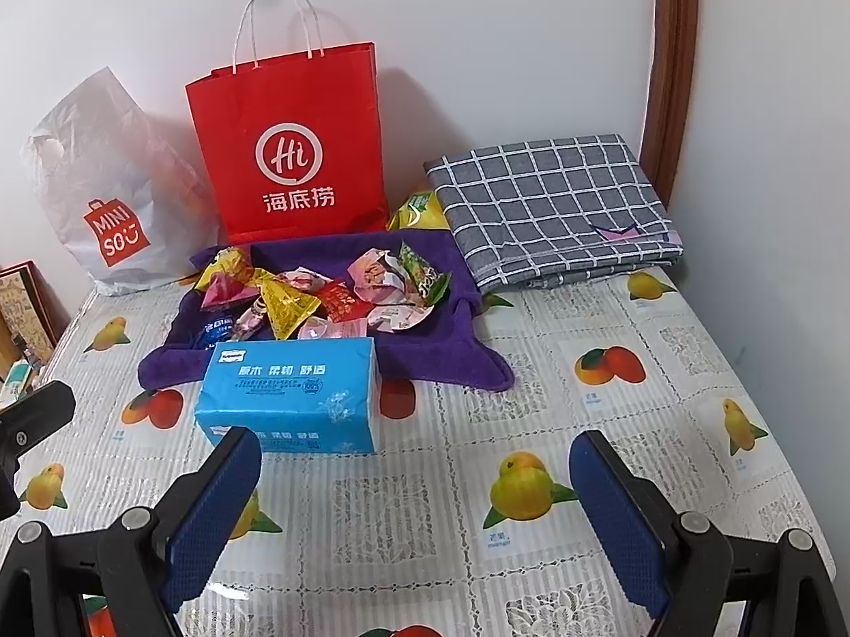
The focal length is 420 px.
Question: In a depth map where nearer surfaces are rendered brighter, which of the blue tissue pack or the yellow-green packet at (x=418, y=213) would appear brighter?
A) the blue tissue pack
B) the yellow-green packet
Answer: A

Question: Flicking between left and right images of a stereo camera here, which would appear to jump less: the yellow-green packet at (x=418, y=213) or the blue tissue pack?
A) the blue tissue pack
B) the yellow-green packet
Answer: B

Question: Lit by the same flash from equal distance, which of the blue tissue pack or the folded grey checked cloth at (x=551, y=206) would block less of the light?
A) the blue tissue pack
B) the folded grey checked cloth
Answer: A

